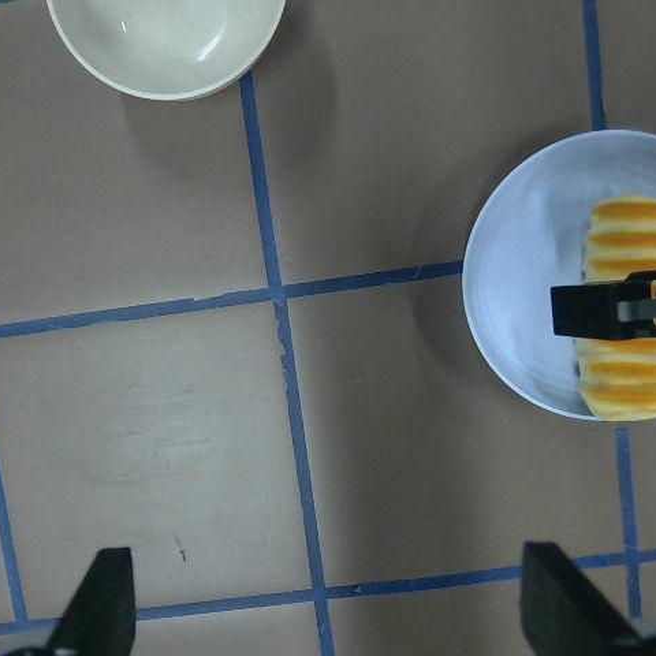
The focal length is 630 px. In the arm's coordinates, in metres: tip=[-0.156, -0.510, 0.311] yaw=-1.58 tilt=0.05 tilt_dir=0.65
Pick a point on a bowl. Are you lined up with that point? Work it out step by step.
Bowl: at (153, 48)
Where the gripper would land: (307, 376)
Gap right in the image: about -0.104 m
Gap up in the image: about 0.236 m
Image right, in the arm's axes = (cos(yaw), sin(yaw)) = (cos(-1.58), sin(-1.58)) = (-0.009, -1.000)
Image up, in the arm's axes = (-sin(yaw), cos(yaw)) = (1.000, -0.009)
Move = gap right * image right + gap up * image up = -0.104 * (-0.009, -1.000) + 0.236 * (1.000, -0.009) = (0.237, 0.102) m
New position = tip + move = (-0.156, -0.510) + (0.237, 0.102) = (0.081, -0.408) m
Length of the move = sqrt(0.237^2 + 0.102^2) = 0.258 m
Lined up (within 0.02 m)? 0.258 >= 0.02, so no
